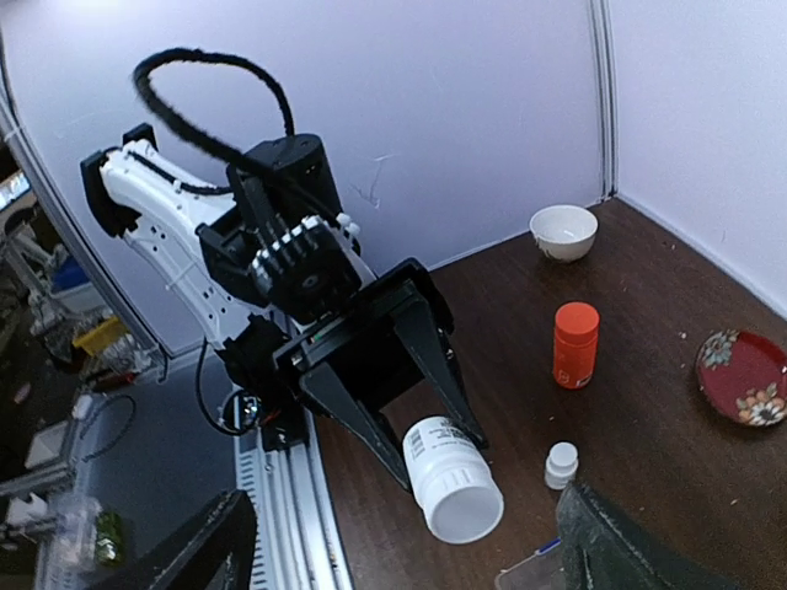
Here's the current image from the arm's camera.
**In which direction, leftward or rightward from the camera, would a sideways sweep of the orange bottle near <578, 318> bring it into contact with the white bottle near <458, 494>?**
Leftward.

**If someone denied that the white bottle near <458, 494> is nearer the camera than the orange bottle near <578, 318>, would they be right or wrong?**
Wrong.

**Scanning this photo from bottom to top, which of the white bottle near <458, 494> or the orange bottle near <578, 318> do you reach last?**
The orange bottle.

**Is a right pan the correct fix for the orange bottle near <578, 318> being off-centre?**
Yes.

